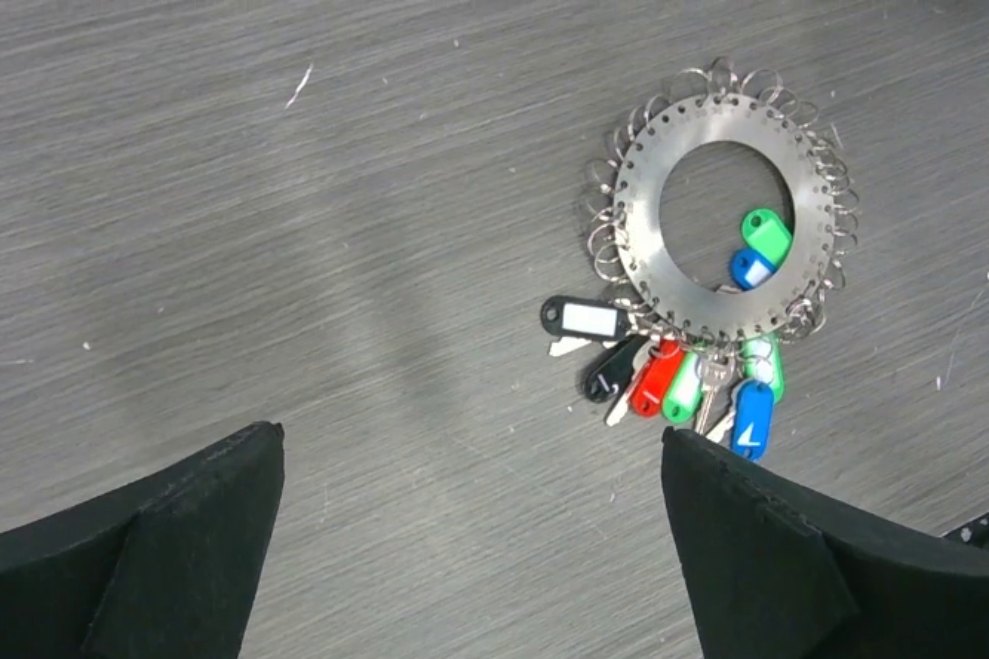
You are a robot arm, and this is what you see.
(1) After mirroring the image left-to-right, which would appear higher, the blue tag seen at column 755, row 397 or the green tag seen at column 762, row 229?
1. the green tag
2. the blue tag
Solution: 1
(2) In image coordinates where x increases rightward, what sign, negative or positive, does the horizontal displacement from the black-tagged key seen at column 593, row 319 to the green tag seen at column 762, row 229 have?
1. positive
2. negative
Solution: 1
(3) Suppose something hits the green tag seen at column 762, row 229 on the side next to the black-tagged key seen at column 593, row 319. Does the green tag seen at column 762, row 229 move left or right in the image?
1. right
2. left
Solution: 1
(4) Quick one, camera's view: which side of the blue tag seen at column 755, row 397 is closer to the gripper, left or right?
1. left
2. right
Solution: 1
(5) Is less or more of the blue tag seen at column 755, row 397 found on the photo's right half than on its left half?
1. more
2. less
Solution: 1
